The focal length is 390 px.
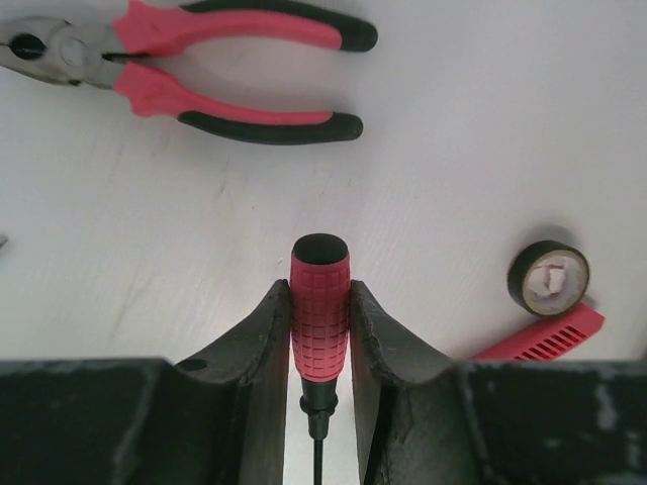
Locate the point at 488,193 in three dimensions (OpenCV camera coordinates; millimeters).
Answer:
(86, -26, 208)

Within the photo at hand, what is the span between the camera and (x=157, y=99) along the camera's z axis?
0.528 ft

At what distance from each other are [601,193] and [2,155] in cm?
30.2

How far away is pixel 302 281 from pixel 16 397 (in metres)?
0.096

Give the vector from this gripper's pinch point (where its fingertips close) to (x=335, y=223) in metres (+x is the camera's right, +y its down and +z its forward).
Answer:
(0.007, -0.029, 0.054)

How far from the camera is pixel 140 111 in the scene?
0.537 feet

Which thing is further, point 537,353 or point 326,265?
point 537,353

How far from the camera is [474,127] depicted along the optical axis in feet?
0.651

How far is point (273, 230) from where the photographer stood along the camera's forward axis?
0.656 feet

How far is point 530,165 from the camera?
0.680 ft

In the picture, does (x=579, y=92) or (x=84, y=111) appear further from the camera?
(x=579, y=92)

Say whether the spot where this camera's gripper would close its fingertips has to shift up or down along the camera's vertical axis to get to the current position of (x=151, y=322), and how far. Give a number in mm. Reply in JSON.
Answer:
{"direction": "down", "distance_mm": 23}

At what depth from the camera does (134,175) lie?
0.185m

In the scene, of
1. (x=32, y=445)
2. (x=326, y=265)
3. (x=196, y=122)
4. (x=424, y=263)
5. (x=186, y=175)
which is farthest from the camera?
(x=424, y=263)

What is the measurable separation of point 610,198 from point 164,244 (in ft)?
0.793

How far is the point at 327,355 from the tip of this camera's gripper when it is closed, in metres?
0.023

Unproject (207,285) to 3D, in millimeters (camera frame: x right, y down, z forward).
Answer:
(-61, 22, 203)

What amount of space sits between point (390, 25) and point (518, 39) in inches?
2.53

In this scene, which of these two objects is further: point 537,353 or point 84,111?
point 537,353

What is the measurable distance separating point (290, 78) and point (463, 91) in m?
0.085

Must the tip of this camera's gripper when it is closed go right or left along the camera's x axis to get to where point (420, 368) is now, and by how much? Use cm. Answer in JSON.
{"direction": "right", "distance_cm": 1.9}

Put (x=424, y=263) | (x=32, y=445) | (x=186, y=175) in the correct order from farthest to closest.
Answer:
(x=424, y=263)
(x=186, y=175)
(x=32, y=445)

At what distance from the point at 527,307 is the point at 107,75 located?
23.3cm

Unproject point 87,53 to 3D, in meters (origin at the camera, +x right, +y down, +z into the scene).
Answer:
(-0.096, -0.076, 0.156)

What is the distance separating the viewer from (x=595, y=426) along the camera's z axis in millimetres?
31

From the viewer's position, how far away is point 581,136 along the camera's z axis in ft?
0.677

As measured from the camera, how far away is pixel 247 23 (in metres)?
0.160
